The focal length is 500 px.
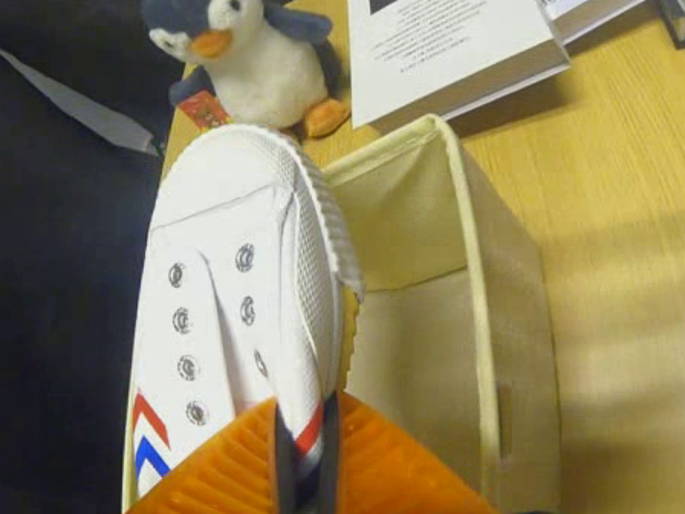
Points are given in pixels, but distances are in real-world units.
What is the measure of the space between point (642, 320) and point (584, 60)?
235mm

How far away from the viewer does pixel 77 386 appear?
812mm

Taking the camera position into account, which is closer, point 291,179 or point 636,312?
point 291,179

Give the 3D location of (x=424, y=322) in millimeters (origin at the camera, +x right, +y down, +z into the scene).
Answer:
(59, 54, 356)

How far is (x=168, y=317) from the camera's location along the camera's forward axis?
0.507 feet

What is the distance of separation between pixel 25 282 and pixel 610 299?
870mm

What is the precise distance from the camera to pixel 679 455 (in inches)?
9.17

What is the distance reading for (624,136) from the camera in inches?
12.38

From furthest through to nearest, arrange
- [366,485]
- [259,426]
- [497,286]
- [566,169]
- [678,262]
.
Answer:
1. [566,169]
2. [678,262]
3. [497,286]
4. [259,426]
5. [366,485]

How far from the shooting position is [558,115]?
1.148ft

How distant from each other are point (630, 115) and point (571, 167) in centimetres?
6.7

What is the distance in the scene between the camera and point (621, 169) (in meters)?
0.312

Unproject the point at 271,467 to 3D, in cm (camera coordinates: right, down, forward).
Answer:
(-1.5, 5.7, 10.7)

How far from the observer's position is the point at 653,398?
259 millimetres

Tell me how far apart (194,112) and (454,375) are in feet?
1.231

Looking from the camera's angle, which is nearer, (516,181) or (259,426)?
(259,426)

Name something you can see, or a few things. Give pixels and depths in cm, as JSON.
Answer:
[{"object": "white canvas shoe", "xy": [230, 291], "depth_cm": 14.4}, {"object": "open cream fabric storage box", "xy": [453, 309], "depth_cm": 34.6}, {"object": "plush penguin", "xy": [243, 46], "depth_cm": 38.3}]

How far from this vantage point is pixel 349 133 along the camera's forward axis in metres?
0.473
